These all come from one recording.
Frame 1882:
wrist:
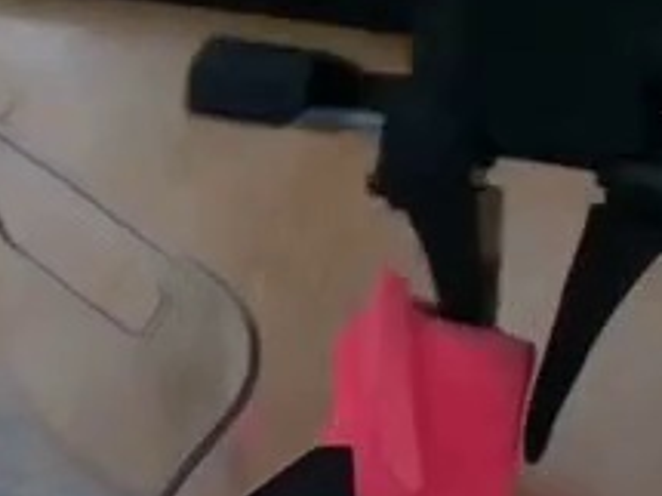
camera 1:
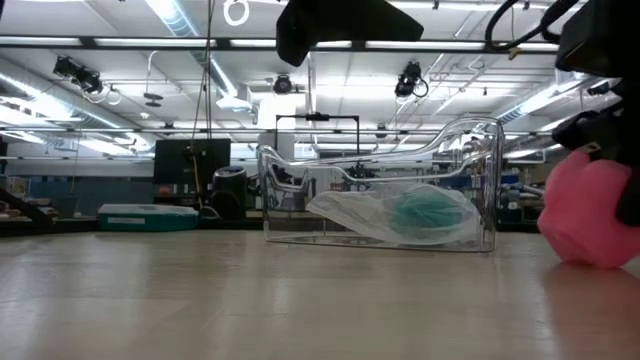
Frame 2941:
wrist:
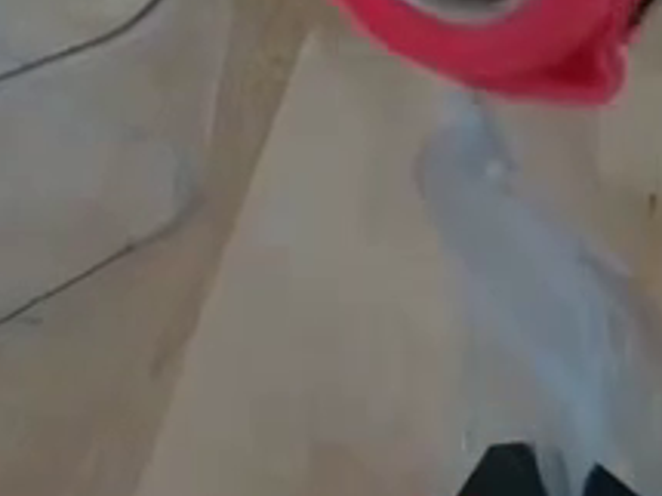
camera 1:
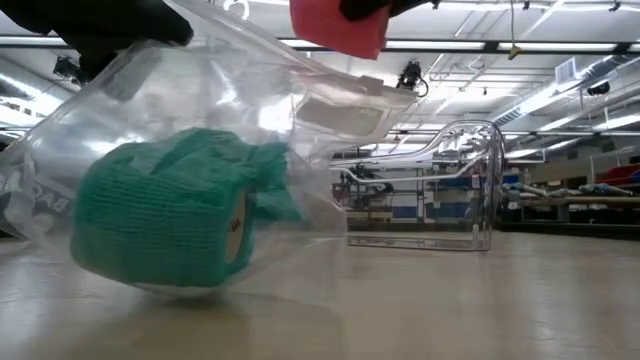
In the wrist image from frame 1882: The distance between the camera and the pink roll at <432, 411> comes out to 243 millimeters.
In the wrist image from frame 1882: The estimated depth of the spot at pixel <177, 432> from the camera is 312 millimeters.
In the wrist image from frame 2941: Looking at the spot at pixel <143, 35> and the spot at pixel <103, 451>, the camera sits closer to the spot at pixel <103, 451>.
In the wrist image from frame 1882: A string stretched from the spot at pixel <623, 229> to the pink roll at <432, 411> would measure 64 millimeters.
